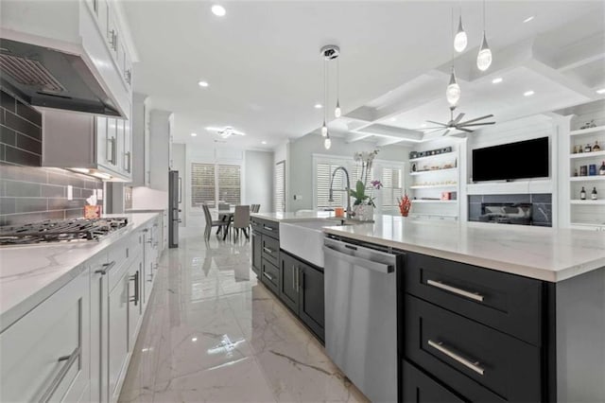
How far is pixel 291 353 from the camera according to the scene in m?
1.81

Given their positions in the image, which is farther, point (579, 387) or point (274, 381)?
point (274, 381)

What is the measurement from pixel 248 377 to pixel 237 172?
748 cm

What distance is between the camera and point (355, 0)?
220 cm

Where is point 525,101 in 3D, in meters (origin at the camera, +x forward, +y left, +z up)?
(4.77, -4.08, 1.83)

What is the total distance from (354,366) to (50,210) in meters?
2.20

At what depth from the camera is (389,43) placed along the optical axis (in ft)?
9.16

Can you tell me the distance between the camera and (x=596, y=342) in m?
0.81

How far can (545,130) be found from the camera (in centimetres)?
532

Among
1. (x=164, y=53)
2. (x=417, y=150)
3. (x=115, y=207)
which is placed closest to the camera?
(x=164, y=53)

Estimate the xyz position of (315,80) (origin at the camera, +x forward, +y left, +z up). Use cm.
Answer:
(373, -18, 173)

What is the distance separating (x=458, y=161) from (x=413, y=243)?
22.7 feet

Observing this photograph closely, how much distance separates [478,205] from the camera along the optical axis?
6.44 m

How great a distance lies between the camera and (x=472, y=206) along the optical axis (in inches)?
259

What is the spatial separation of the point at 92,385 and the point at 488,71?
15.4 ft

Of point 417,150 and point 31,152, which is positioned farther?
point 417,150

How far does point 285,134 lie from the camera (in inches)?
270

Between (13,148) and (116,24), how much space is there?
1.33m

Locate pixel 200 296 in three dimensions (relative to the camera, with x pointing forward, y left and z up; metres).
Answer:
(2.85, 1.11, -1.04)

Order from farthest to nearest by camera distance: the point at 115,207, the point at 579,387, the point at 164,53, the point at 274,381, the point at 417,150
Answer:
the point at 417,150 → the point at 115,207 → the point at 164,53 → the point at 274,381 → the point at 579,387

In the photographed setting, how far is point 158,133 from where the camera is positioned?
512 centimetres

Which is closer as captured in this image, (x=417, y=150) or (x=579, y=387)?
(x=579, y=387)

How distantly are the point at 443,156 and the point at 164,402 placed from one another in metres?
8.14
